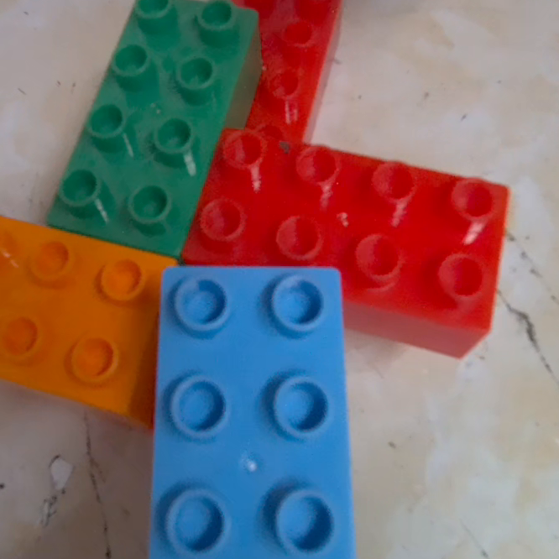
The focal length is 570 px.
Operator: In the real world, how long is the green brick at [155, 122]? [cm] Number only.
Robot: 5.9
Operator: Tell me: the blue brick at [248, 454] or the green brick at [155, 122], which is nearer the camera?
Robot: blue brick
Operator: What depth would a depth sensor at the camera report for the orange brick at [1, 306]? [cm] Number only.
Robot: 11.4
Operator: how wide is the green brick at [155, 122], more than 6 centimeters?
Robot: no
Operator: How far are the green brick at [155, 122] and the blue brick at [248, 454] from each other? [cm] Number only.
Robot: 7.3
